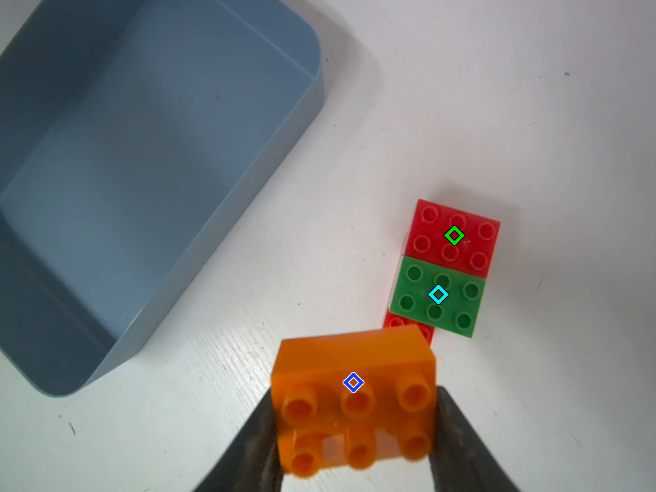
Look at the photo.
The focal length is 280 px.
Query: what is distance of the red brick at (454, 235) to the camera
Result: around 16.3 centimeters
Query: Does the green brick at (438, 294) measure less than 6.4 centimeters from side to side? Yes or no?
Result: yes
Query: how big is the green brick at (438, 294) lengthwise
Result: around 4.7 centimeters
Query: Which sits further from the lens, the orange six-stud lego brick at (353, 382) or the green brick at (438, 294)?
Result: the green brick
